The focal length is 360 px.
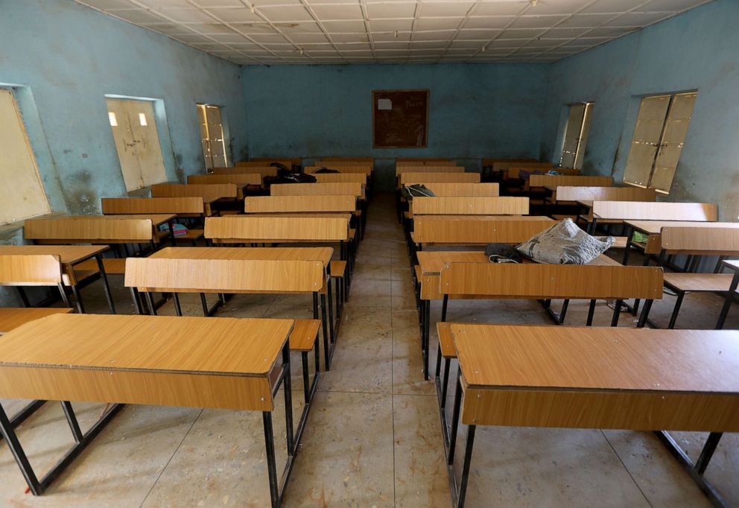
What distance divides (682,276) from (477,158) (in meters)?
5.96

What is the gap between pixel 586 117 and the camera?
643 centimetres

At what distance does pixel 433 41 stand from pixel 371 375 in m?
5.20

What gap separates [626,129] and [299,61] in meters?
5.77

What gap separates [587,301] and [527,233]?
90 cm

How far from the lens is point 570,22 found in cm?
441

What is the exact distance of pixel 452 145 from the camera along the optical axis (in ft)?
26.6

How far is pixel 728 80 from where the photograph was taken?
3395 mm

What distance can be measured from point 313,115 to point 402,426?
24.5 feet

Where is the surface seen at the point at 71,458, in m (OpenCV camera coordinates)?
(-1.39, 0.95, 1.70)

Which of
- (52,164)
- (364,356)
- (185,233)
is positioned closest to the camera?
(364,356)

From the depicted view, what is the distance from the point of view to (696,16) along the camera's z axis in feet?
12.3

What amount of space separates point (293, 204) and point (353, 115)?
16.1 feet

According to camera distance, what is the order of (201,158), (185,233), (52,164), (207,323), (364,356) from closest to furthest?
(207,323)
(364,356)
(52,164)
(185,233)
(201,158)

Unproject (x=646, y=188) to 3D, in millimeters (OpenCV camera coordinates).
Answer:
(3504, -835, 4605)

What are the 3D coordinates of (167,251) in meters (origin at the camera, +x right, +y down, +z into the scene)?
(-1.40, -0.02, 2.52)

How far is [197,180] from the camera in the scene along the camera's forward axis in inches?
210

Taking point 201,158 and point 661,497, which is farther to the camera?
point 201,158

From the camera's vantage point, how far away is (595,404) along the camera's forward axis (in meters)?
1.13

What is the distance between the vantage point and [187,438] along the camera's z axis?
71.9 inches

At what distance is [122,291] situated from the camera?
3512 millimetres

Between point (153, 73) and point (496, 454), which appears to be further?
point (153, 73)
